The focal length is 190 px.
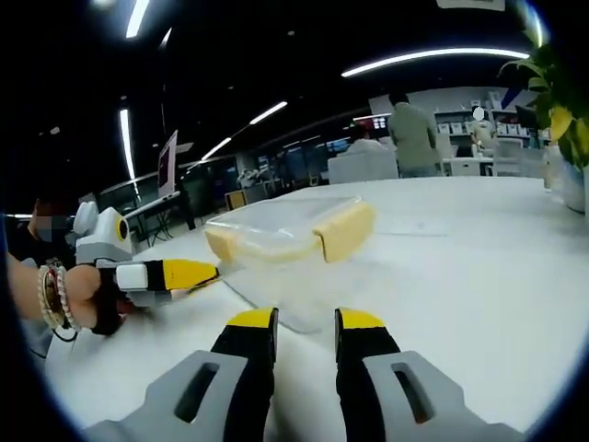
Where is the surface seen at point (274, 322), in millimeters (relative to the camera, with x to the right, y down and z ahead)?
(-15, 52, 94)

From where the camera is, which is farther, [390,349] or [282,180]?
[282,180]

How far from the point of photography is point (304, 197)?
78.3cm

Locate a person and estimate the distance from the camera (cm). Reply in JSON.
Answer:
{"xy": [411, 133], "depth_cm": 183.4}

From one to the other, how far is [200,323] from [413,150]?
7.994 feet

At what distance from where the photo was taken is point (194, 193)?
510.5 centimetres

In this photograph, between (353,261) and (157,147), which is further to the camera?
(157,147)

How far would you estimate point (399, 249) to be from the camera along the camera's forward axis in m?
0.212

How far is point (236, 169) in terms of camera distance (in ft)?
18.354

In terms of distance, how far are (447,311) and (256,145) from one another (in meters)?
6.092

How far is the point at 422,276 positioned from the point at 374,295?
2.06 inches

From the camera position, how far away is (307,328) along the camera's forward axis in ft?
0.432

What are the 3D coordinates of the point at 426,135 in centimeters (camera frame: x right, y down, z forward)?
(144.9, -103.1, 176.0)

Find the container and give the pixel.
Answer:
(276, 241)

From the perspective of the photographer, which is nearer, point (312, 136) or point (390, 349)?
point (390, 349)

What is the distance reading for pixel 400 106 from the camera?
1.772 m

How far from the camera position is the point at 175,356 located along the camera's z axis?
107 mm

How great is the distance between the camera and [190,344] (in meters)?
0.122

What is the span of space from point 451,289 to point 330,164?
1.256 m
